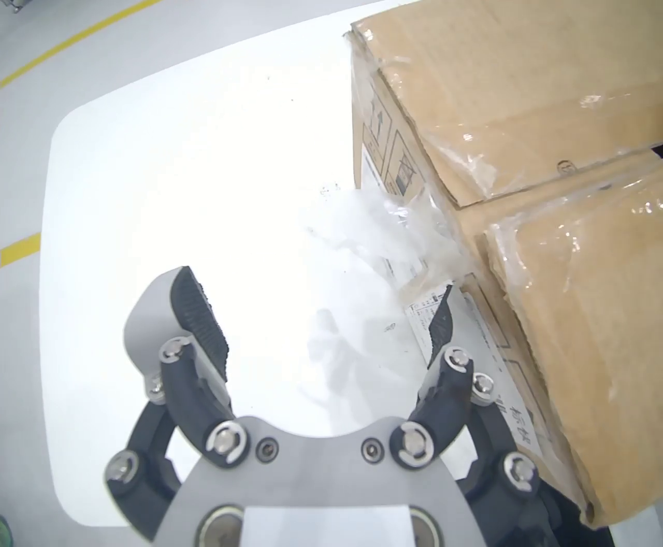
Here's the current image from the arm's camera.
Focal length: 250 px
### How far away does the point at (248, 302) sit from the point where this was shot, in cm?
27.0 cm

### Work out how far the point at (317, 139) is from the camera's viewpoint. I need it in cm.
30.1 cm

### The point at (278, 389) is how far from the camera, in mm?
248 mm

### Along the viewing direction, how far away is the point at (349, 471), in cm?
5.6 cm

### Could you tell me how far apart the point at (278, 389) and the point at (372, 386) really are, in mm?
93 mm

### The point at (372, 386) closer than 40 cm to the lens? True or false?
true

